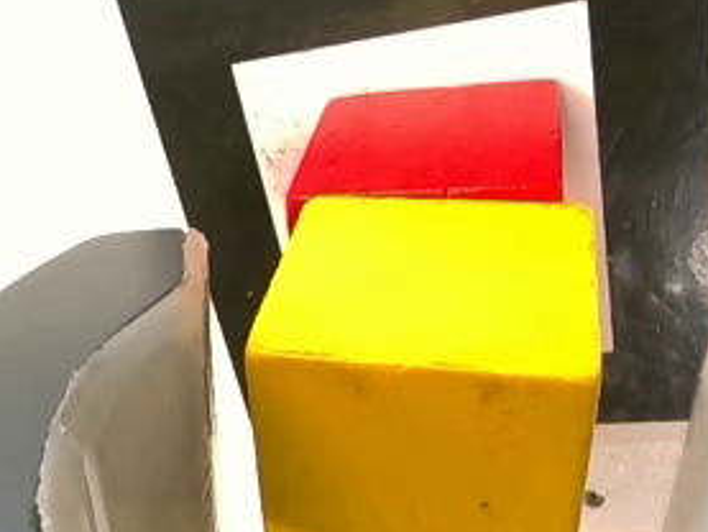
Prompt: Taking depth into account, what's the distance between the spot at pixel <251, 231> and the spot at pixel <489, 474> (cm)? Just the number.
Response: 9.8

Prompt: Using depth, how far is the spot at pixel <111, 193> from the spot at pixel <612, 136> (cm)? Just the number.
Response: 9.6

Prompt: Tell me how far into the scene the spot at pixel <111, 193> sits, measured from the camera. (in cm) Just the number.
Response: 20.2

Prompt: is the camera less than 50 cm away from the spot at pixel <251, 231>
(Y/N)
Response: Y

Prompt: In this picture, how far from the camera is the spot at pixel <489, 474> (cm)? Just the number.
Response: 11.6

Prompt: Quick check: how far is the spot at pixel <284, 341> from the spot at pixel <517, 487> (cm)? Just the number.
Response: 3.1

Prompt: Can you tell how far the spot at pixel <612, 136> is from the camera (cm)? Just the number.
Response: 18.2

